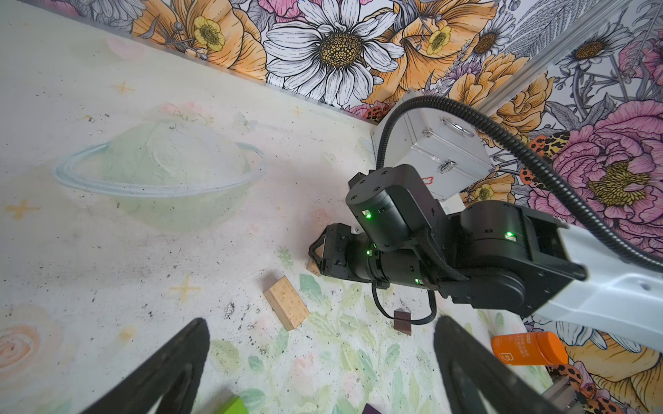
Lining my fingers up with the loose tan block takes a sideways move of 5 cm left.
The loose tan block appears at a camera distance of 31 cm.
